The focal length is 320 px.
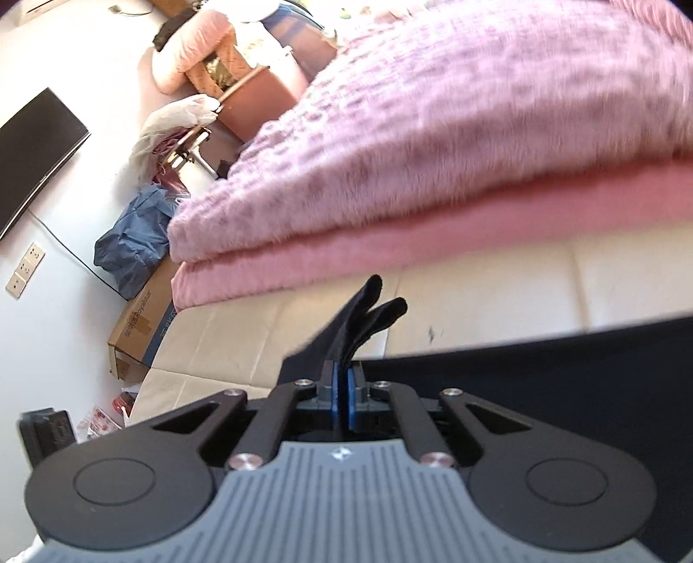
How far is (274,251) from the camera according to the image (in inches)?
21.02

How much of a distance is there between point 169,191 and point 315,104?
98.2cm

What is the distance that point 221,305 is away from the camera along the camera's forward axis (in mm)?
611

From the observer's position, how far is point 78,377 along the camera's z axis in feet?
3.53

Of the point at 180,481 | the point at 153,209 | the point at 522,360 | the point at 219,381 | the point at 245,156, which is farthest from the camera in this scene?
the point at 153,209

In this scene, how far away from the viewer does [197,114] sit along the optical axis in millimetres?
1305

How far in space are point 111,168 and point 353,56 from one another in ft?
4.42

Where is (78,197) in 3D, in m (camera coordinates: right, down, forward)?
(-1.289, -0.453, 1.141)

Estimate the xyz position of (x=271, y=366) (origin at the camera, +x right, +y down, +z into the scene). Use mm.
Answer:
(-94, 101, 417)

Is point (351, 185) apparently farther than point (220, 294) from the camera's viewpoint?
No

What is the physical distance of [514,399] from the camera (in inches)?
8.53

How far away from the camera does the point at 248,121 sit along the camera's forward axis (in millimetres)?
1778

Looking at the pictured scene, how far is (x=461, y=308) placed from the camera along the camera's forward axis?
30.3 cm

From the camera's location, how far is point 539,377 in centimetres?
21.3

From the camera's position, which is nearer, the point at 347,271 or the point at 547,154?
the point at 547,154

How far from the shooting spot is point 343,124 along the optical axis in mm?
494

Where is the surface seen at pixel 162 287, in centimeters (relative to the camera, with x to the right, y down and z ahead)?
(-79.4, -1.2, 127.9)

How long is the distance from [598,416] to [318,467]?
224mm

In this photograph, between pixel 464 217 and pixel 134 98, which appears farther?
pixel 134 98

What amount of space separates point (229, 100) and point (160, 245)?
3.373ft

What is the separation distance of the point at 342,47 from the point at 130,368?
6.472ft

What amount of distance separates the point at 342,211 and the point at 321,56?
1.90 metres

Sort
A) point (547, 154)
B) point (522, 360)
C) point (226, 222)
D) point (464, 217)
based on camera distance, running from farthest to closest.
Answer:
point (226, 222)
point (464, 217)
point (547, 154)
point (522, 360)
